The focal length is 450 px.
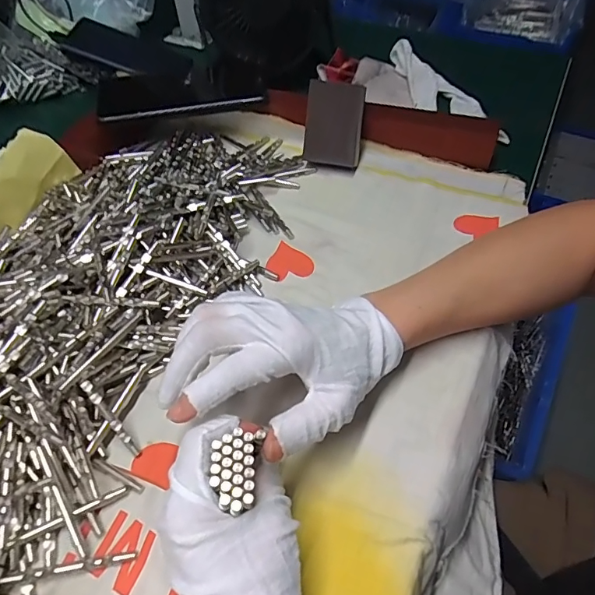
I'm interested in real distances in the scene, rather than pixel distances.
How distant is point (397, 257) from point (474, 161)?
131 millimetres

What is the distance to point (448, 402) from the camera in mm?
293

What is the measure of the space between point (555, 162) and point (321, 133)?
4.296ft

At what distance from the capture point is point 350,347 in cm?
25.9

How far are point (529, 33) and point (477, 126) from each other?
3.205 feet

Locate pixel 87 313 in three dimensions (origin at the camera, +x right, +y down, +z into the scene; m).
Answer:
(-0.144, 0.011, 0.318)

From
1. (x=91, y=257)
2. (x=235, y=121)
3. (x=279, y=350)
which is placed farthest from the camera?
(x=235, y=121)

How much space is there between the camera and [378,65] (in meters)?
0.53

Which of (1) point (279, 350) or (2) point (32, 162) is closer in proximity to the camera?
(1) point (279, 350)

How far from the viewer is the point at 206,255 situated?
14.63 inches

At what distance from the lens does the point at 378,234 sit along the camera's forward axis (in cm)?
39.2

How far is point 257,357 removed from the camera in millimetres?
234

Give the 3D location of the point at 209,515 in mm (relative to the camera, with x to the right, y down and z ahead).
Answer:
(-40, 100, 205)

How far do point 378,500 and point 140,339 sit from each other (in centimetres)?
19.0

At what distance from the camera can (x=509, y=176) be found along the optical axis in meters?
0.41

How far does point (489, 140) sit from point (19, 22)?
516mm

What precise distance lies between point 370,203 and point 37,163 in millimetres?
290

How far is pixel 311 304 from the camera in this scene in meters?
0.35

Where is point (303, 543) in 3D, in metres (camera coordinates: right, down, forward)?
(0.003, 0.138, 0.248)

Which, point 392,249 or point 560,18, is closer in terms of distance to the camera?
point 392,249

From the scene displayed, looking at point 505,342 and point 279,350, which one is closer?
point 279,350

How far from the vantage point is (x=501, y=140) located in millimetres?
448

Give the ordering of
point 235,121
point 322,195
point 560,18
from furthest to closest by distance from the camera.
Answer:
point 560,18
point 235,121
point 322,195
